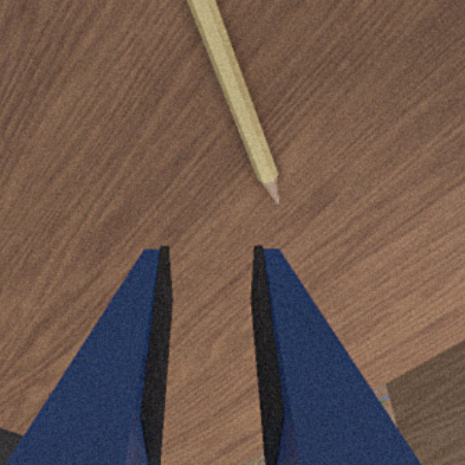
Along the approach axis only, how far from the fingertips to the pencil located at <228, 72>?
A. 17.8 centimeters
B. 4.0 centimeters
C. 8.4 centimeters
C. 8.4 centimeters
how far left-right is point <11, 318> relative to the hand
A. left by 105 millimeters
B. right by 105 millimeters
A. left by 105 millimeters
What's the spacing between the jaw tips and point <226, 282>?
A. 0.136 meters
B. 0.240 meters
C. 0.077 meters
A. 0.136 meters
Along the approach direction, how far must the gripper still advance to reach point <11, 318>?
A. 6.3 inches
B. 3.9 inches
B. 3.9 inches
